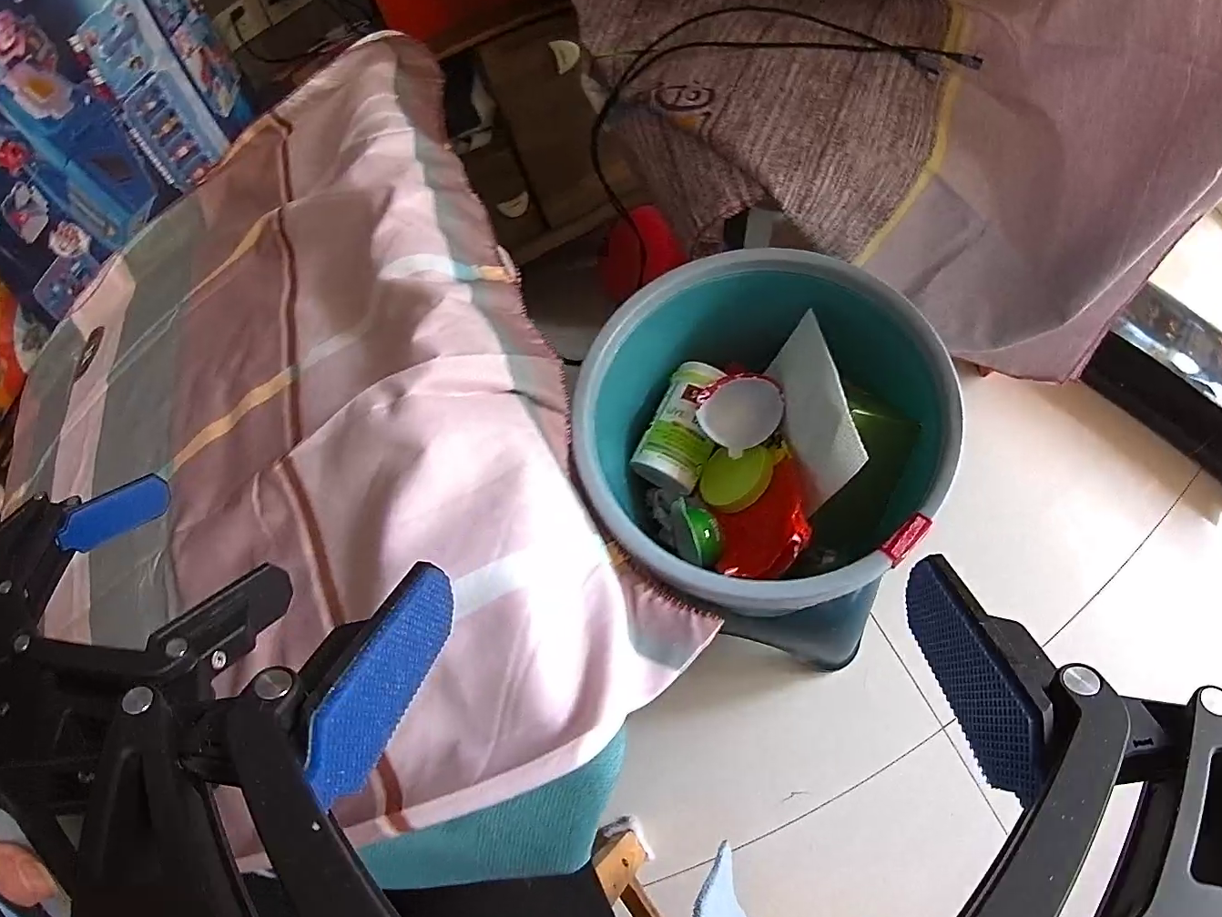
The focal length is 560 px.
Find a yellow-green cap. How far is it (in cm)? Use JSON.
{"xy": [743, 481], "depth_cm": 37.8}
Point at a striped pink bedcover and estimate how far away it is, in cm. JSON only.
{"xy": [324, 370], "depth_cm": 30.1}
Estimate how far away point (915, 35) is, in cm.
40.4
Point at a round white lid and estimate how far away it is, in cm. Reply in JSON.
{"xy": [743, 411], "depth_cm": 39.3}
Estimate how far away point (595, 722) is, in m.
0.189
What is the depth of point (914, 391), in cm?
35.0
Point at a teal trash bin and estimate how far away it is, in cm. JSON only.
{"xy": [597, 406], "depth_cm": 34.9}
